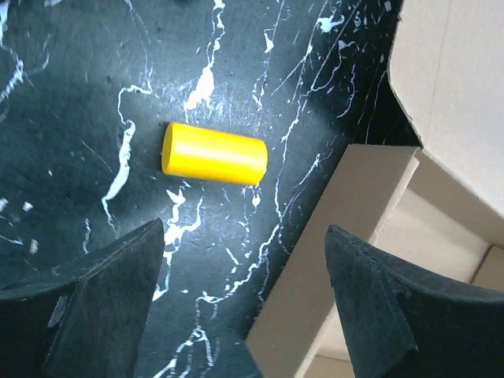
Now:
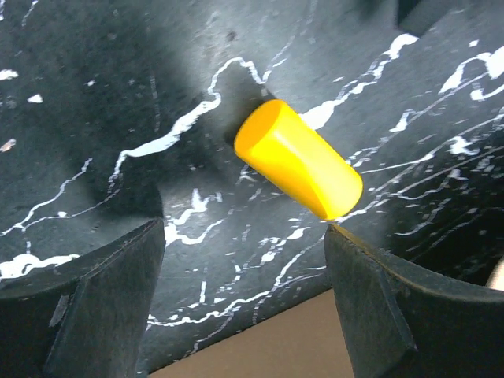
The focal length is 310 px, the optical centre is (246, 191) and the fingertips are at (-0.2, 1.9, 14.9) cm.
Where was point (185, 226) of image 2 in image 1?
[181, 219]
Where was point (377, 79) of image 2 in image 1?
[224, 29]
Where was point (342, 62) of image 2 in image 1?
[190, 39]
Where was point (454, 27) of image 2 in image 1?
out of view
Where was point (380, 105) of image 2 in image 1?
[242, 43]
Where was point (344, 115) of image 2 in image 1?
[223, 68]
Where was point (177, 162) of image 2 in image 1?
[141, 181]
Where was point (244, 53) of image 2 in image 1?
[124, 83]
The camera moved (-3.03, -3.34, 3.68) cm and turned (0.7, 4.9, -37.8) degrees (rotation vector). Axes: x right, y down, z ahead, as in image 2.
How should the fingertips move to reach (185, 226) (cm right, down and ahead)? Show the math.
Match in image 1: (181, 219)
Lens distortion: small
With the camera's turn undone = (181, 219) rotated by (-0.7, -4.9, 37.8) degrees = (150, 168)
Disparity in y = 168 - 226 = -58 px
Pixels from centre = 168 - 191 = -23 px
Depth = (focal length * move down - pixels from centre * move ahead) / disparity = (310 * (-3.34) - (-23) * 3.68) / (-58) = (-1035.4 - (-84.64)) / (-58) = -950.76 / (-58) = 16.4 cm
Right of the camera = (x - centre x) * depth / focal length = (185 - 246) * 16.4 / 310 = -3.2 cm
Down from the camera = (y - centre y) * depth / focal length = (226 - 191) * 16.4 / 310 = 1.9 cm
From the fingertips = (right, down, depth) - fingertips = (-3.2, 1.9, 16.4) - (-0.2, 1.9, 14.9) = (-3.0, 0.0, 1.5) cm
If I closed now, would that point be between the fingertips? maybe
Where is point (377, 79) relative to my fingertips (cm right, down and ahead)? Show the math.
Match in image 1: (224, 29)
Lens distortion: small
With the camera's turn undone = (224, 29) rotated by (-0.7, -4.9, 37.8) degrees = (301, 46)
Disparity in x = 301 - 377 = -76 px
Pixels from centre = 301 - 246 = 55 px
Depth = (focal length * move right - pixels from centre * move ahead) / disparity = (310 * (-3.03) - 55 * 3.68) / (-76) = (-939.3 - 202.4) / (-76) = -1141.7 / (-76) = 15.0 cm
Right of the camera = (x - centre x) * depth / focal length = (377 - 246) * 15.0 / 310 = 6.3 cm
Down from the camera = (y - centre y) * depth / focal length = (79 - 191) * 15.0 / 310 = -5.4 cm
From the fingertips = (right, down, depth) - fingertips = (6.3, -5.4, 15.0) - (-0.2, 1.9, 14.9) = (6.5, -7.3, 0.1) cm
If I closed now, would that point be between the fingertips? no
